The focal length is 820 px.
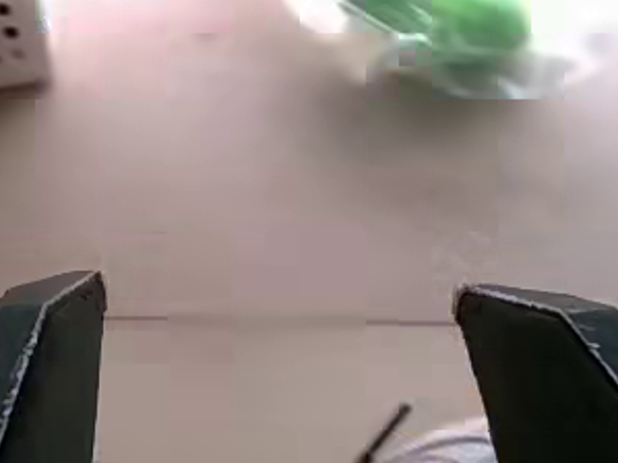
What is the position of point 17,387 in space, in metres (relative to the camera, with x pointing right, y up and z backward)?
(-0.024, -0.013, -0.065)

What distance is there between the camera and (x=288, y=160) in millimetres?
383

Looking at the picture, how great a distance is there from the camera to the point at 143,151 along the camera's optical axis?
15.53 inches

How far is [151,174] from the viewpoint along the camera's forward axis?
0.381 metres

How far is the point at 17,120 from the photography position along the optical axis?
415 millimetres

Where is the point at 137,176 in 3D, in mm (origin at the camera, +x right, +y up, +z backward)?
(-81, 26, -381)

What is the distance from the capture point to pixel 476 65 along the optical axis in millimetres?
425

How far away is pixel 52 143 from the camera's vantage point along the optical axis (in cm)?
40.1

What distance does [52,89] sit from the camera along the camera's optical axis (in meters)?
0.432

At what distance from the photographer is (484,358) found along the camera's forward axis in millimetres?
100

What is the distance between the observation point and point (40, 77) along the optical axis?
43.8cm
